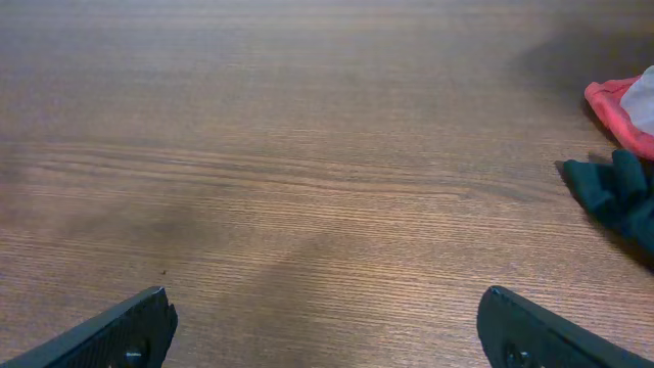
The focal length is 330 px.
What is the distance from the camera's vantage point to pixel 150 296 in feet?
0.281

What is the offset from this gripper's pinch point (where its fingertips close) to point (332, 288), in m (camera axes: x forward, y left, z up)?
(0.123, -0.006, -0.035)

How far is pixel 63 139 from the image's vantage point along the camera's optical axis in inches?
12.68

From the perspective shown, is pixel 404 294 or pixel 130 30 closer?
pixel 404 294

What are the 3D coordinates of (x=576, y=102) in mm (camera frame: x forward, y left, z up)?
(328, -253, 80)

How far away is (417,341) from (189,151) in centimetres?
24.3

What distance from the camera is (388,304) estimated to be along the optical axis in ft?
0.690

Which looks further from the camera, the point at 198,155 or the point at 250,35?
the point at 250,35

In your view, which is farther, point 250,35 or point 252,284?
point 250,35

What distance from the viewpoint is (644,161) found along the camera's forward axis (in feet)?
0.886

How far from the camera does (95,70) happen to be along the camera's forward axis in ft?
1.320

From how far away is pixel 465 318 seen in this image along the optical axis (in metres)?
0.203

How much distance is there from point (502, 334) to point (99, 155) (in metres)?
0.343

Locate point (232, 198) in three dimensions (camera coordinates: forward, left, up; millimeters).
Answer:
(268, 74, -13)

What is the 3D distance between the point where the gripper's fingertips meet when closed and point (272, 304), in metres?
0.130

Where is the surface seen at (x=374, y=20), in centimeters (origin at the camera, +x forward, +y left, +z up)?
(45.3, -6.9, 22.2)

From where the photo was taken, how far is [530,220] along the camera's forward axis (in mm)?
245

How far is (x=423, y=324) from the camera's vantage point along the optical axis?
0.662 ft

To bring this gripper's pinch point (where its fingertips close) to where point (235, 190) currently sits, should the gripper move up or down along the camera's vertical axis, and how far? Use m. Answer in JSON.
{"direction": "up", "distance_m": 0.028}

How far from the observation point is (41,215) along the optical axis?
0.265 metres

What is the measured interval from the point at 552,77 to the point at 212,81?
37.6cm

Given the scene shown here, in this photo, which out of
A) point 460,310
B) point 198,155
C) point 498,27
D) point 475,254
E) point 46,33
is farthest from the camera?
point 46,33

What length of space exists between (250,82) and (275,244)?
0.687 feet

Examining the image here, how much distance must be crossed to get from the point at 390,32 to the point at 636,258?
0.346 m

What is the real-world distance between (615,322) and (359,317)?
154 millimetres

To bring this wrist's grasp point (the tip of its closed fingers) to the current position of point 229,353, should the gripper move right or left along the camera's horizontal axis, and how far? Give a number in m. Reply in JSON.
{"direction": "left", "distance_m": 0.056}

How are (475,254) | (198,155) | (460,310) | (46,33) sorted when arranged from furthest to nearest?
1. (46,33)
2. (198,155)
3. (475,254)
4. (460,310)
